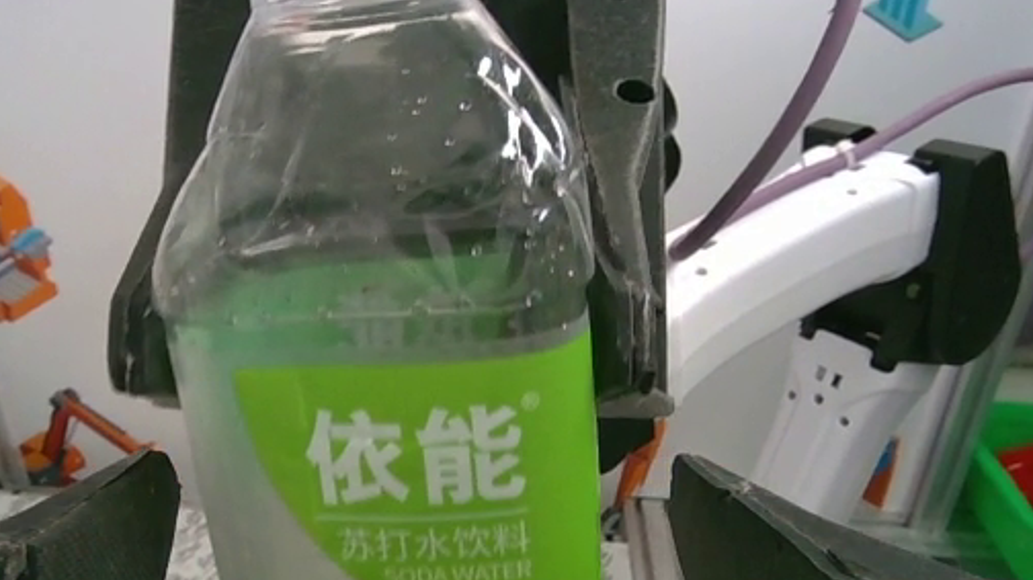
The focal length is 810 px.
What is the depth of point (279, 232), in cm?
9.5
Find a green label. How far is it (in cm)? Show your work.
Position in the image: (441, 478)
Endpoints: (299, 517), (596, 483)
Apparent size = √((596 − 299)² + (517 − 483)²) = 299 px
Real size ≈ 3.8 cm
Distance from the camera = focal length × real size / apparent size = 810 × 3.8 / 299 = 10.3 cm
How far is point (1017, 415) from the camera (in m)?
0.777
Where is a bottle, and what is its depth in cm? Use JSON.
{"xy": [376, 253], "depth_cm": 9.2}
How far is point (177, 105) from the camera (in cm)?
15.9
